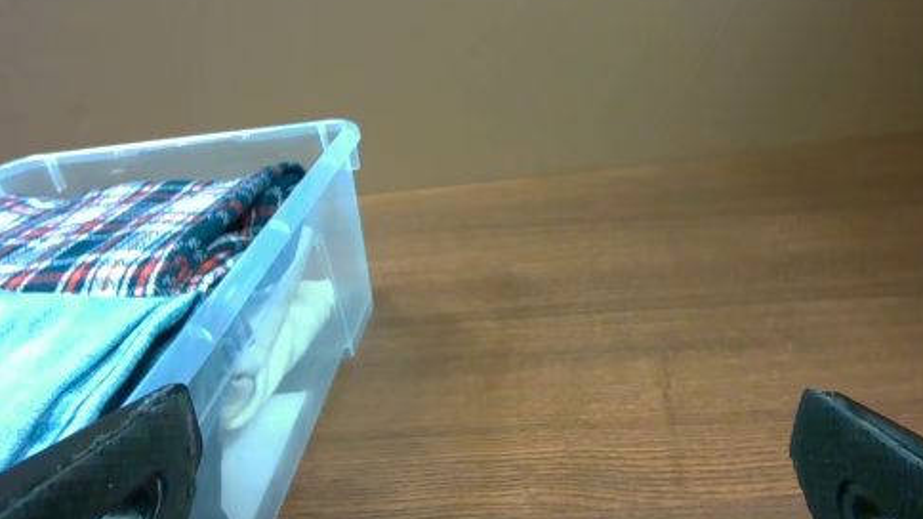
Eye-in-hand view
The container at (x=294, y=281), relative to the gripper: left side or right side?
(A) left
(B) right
(A)
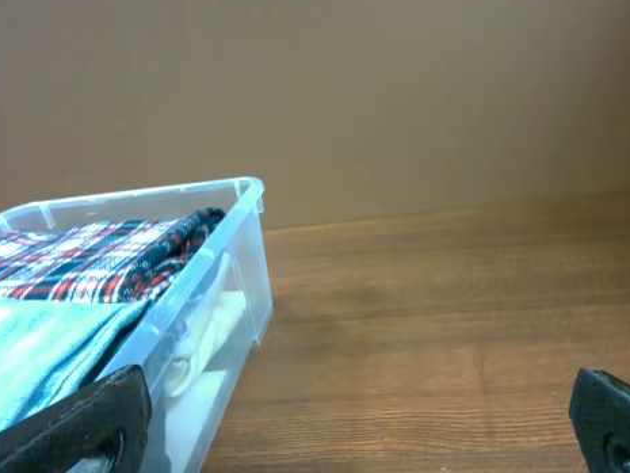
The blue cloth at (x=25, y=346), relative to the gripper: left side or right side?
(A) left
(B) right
(A)
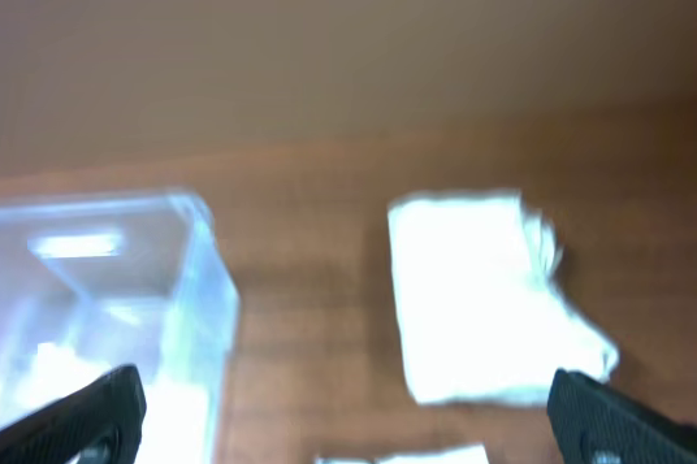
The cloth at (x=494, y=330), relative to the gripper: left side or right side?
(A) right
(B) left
(A)
